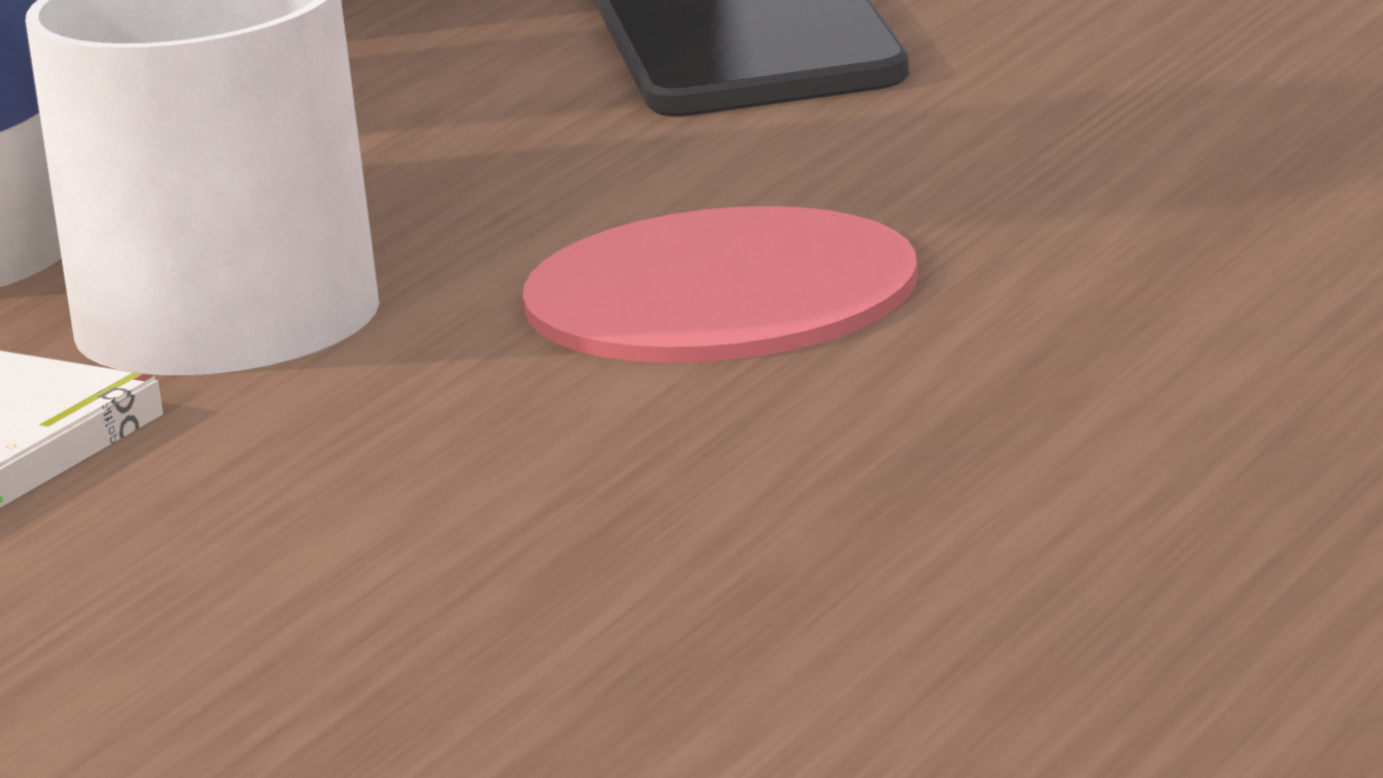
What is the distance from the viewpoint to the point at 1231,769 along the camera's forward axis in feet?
2.85

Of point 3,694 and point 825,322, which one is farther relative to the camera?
point 825,322

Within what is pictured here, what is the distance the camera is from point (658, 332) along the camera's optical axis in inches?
43.27

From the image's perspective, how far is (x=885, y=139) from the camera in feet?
4.03

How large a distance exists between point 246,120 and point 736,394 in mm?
135

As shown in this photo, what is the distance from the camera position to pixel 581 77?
4.277 feet

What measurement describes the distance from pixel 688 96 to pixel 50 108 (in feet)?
0.71

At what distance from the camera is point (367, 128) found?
127.8cm

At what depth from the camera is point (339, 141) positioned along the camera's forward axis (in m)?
1.11

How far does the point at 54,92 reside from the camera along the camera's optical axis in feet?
3.62

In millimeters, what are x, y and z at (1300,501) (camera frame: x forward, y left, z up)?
(982, -129, -24)

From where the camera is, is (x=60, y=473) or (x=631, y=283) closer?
(x=60, y=473)

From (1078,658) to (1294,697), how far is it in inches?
1.87

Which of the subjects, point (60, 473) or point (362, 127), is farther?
point (362, 127)

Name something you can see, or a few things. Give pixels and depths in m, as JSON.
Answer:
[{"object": "mug", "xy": [203, 180], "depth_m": 1.094}]

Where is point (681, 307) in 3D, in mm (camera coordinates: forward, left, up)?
(1113, 2, 20)

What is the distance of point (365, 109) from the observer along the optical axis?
1.29 meters

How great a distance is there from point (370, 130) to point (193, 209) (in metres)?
0.18
